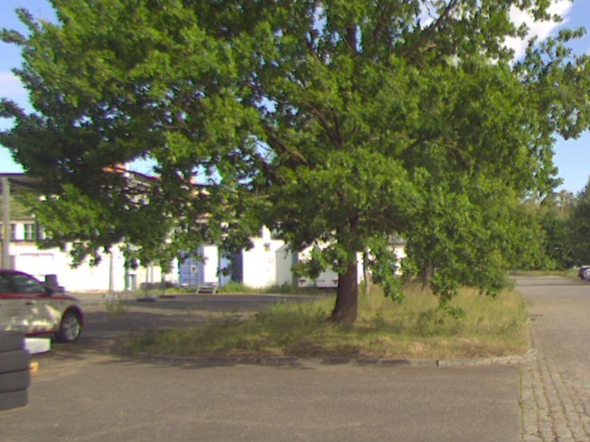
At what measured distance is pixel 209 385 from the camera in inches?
429

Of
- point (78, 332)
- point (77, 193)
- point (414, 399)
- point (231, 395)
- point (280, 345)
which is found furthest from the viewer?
point (78, 332)

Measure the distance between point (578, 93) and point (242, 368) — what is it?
7424 millimetres

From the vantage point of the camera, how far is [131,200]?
1528cm

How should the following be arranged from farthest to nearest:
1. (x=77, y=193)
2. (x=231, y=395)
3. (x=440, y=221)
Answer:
(x=77, y=193) → (x=440, y=221) → (x=231, y=395)

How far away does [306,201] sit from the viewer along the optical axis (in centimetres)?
1164

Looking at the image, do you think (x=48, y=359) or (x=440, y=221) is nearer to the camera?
(x=440, y=221)

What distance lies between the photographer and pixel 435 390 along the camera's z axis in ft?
32.7

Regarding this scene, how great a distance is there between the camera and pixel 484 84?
38.4 ft

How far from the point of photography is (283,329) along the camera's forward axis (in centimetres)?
1686

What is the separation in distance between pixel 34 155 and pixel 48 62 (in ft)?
9.12

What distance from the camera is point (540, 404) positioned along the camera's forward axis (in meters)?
8.97

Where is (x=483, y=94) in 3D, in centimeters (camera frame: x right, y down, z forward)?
(267, -174, 1182)

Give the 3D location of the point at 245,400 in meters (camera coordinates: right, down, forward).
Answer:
(-0.52, 1.93, 9.67)

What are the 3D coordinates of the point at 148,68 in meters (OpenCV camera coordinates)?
(-1.83, -1.92, 11.88)

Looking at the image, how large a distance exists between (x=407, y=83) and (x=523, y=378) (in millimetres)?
4945

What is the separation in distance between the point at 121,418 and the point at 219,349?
588 centimetres

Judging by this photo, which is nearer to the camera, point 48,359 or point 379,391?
point 379,391

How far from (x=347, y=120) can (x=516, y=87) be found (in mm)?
3009

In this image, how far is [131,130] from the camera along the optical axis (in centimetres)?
1401

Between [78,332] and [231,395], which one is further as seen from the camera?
[78,332]

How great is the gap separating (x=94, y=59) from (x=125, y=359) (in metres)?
5.20

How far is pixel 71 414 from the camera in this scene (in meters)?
9.09
